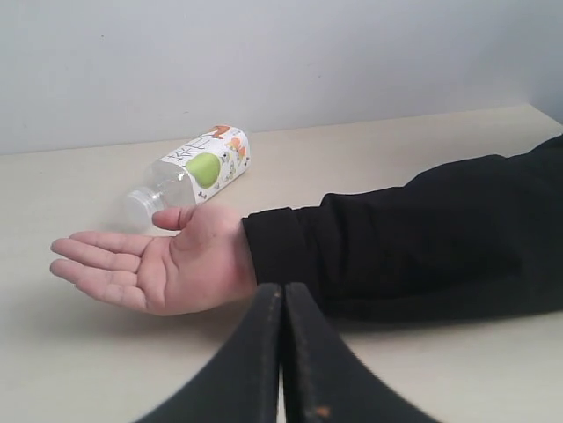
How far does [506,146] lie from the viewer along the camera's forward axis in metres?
0.566

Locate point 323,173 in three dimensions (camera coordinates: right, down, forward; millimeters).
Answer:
(54, -27, 548)

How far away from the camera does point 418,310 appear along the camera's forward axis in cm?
29.8

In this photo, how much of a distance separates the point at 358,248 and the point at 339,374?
0.216 meters

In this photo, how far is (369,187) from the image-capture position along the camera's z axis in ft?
1.669

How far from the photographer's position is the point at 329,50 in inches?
23.84

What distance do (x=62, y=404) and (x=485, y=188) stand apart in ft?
1.069

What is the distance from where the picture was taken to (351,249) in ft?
0.941

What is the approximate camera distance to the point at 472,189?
0.296 meters

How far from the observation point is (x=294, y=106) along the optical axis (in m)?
0.653

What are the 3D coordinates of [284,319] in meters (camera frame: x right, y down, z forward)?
(0.001, 0.028, 0.097)

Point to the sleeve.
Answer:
[422, 238]

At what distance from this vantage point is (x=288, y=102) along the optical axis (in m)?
0.649

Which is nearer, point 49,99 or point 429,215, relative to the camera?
point 429,215

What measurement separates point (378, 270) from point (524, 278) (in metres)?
0.091

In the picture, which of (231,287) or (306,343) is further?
(231,287)

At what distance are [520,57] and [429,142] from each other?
0.621 feet

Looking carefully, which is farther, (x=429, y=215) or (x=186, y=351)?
(x=186, y=351)
